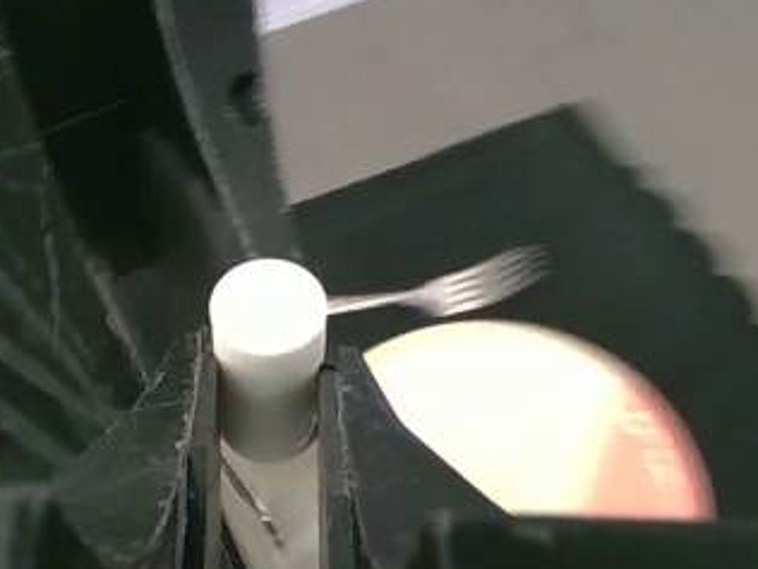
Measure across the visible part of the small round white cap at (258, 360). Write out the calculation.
Actual span ≈ 1.4 cm
Opposite edges: (217, 360), (322, 360)
Apparent span = 322 − 217 = 105 px
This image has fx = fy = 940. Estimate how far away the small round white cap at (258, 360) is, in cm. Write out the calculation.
Depth = focal length × actual span / apparent span = 940 × 1.4 / 105 = 12.5 cm
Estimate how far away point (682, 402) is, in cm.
48.6
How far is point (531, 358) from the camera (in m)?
0.503
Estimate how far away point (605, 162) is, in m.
0.588
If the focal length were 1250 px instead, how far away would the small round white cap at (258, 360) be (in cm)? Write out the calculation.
Depth = focal length × actual span / apparent span = 1250 × 1.4 / 105 = 16.7 cm
